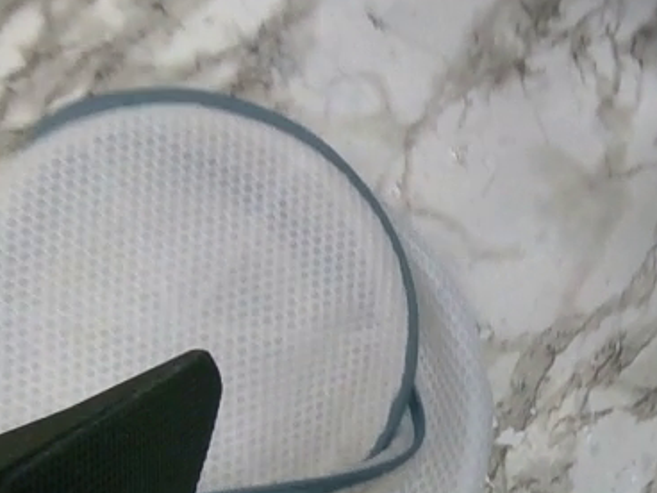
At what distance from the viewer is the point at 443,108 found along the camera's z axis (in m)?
0.355

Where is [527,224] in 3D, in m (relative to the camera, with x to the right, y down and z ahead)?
(0.090, -0.010, 0.343)

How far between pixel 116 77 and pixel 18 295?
111 mm

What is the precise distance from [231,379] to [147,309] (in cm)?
3.7

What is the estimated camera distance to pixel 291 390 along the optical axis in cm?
27.7

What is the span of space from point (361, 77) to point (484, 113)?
5.9 cm

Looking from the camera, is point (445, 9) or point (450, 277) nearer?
point (450, 277)

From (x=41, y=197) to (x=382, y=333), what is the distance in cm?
12.2

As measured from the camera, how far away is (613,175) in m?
0.353

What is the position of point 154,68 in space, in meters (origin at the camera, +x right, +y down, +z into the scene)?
(-0.071, -0.074, 0.347)

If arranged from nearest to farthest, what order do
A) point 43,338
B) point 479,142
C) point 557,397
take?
1. point 43,338
2. point 557,397
3. point 479,142

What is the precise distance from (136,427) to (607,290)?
26.7 cm

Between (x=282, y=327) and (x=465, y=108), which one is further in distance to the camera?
(x=465, y=108)

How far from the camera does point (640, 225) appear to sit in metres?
0.348

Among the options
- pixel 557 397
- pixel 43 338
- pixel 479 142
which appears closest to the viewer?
pixel 43 338

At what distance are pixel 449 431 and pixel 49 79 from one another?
0.702 ft

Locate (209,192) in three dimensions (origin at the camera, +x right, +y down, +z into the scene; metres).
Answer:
(-0.040, -0.019, 0.288)

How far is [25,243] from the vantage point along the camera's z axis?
0.910 feet

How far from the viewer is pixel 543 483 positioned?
0.312 metres

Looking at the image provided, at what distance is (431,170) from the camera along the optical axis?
0.346m

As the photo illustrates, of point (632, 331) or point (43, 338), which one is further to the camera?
point (632, 331)

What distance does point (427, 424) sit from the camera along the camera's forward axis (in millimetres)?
289

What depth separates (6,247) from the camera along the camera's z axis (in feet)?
0.904
